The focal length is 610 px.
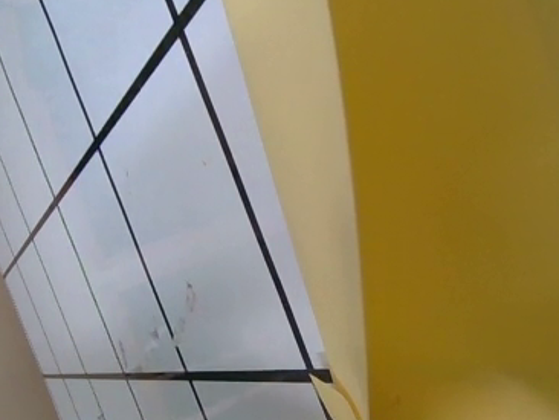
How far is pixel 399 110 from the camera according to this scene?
0.346 feet

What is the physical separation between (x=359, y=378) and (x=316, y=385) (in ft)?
0.08

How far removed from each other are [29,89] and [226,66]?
19.4 cm

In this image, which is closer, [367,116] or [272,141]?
[367,116]

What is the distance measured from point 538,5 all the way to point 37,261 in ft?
1.38

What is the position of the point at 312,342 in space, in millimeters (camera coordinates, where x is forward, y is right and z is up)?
(157, 9, -35)

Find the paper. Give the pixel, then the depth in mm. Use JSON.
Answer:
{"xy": [513, 170], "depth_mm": 89}

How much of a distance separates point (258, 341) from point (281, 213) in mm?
52

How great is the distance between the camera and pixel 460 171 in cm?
9.8

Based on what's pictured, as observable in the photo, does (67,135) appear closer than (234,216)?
No

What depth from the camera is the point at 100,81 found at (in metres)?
0.23

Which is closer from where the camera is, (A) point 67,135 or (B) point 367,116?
(B) point 367,116

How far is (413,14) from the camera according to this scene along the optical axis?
0.10 metres

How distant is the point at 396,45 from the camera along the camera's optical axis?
102mm

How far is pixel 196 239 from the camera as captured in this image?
0.654 ft

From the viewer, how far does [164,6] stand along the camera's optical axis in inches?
6.71

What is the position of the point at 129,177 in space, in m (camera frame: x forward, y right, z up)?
(0.235, -0.055, 0.012)

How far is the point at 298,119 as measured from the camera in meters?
0.13
